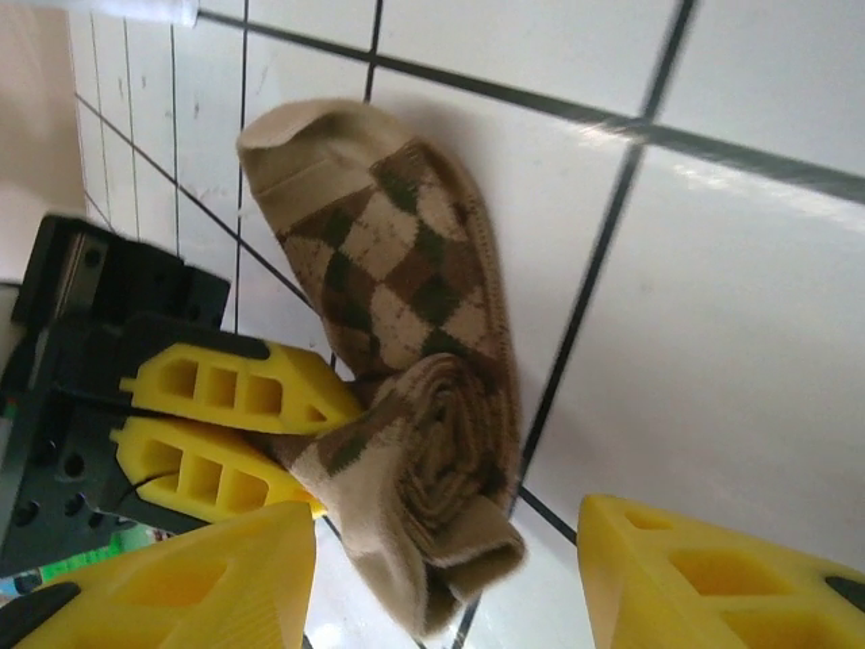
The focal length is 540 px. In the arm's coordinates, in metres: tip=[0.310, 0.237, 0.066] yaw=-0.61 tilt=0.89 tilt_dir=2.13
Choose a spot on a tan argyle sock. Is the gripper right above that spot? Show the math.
Tan argyle sock: pixel (406, 298)
Spot straight below the gripper: (612, 445)
Error right in the picture ~ -0.057 m
Error up in the picture ~ 0.034 m
Picture right, in the arm's axes = (cos(yaw), sin(yaw)) = (cos(-0.61), sin(-0.61)) = (0.820, -0.573)
Picture up, in the arm's axes = (-sin(yaw), cos(yaw)) = (0.573, 0.820)
Move = error right * picture right + error up * picture up = -0.057 * (0.820, -0.573) + 0.034 * (0.573, 0.820) = (-0.027, 0.061) m
Goal = tip + move = (0.310, 0.237) + (-0.027, 0.061) = (0.283, 0.298) m
Distance to move = sqrt((-0.027)**2 + 0.061**2) = 0.067 m
Lined up (within 0.02 m)? 0.067 >= 0.02, so no
